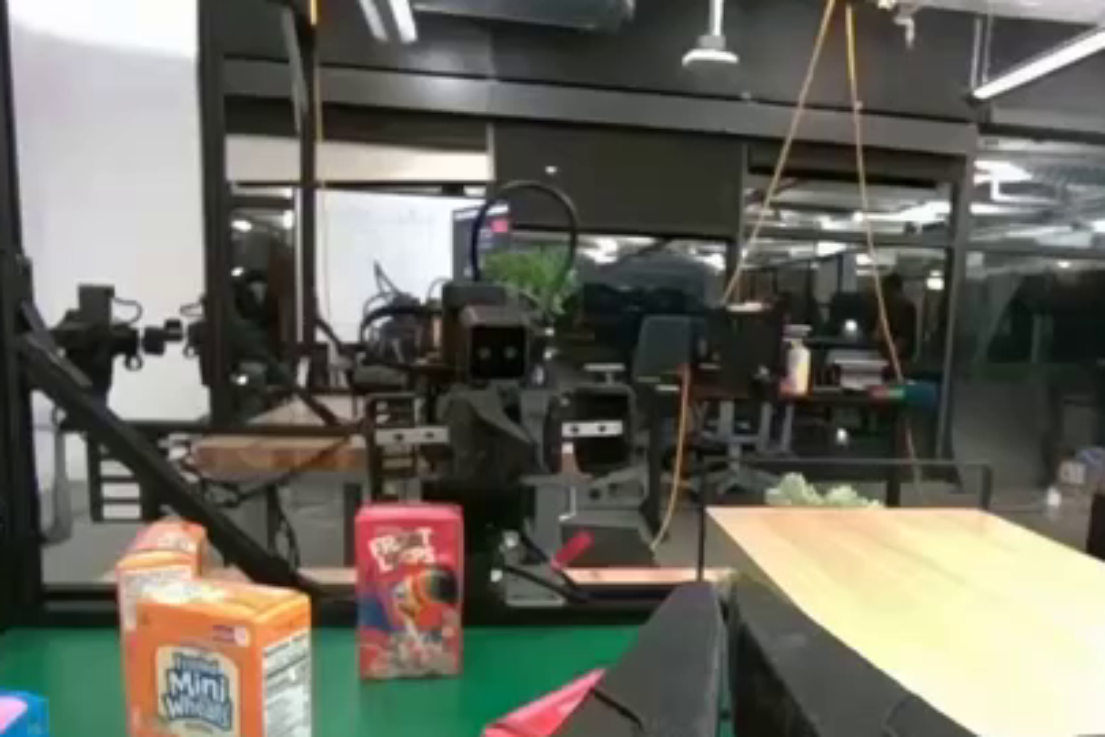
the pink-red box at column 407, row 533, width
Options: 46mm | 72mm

72mm

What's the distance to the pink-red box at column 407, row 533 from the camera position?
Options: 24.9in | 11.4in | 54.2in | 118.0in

24.9in

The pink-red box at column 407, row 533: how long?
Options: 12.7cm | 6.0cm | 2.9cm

12.7cm

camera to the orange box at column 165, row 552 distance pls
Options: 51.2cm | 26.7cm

51.2cm

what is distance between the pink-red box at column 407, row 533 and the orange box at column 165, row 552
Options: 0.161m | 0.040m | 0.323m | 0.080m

0.161m

